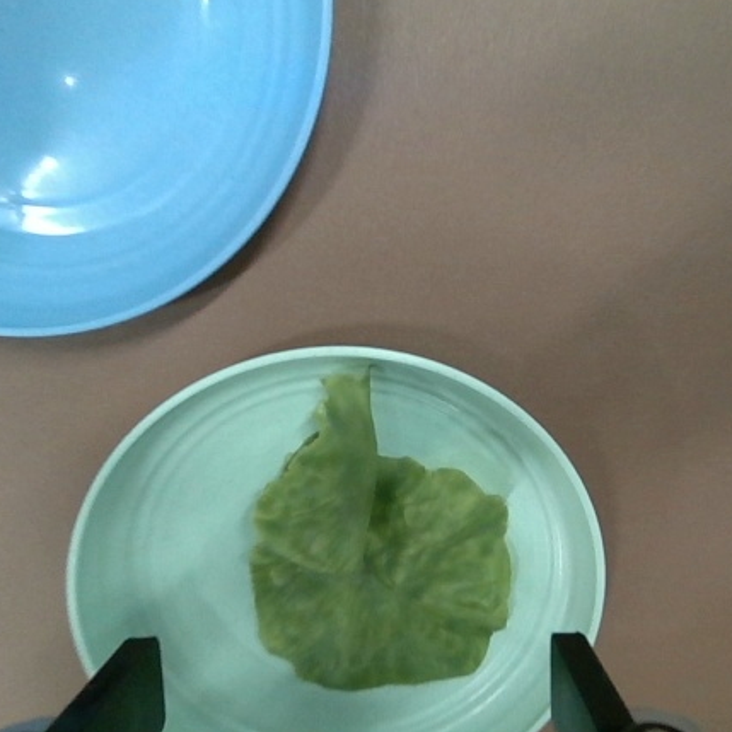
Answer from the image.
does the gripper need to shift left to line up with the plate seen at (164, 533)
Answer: yes
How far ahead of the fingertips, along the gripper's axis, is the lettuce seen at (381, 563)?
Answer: 0.092 metres
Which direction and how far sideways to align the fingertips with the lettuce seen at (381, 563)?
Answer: 0.004 metres to the right
